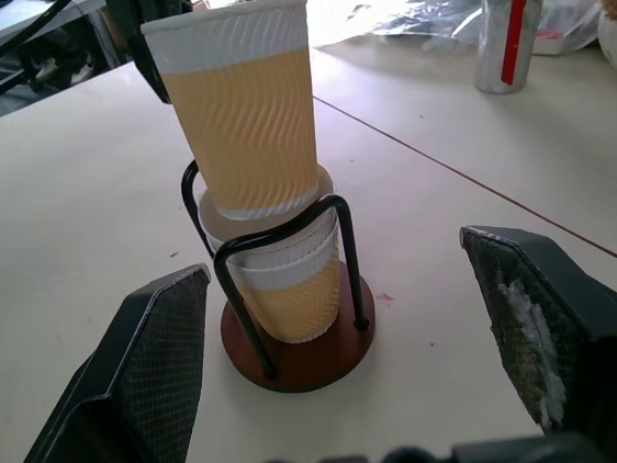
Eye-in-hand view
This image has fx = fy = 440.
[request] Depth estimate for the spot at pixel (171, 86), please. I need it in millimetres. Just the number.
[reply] 160
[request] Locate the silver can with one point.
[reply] (505, 34)
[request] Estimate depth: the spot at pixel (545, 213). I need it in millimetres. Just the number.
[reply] 328
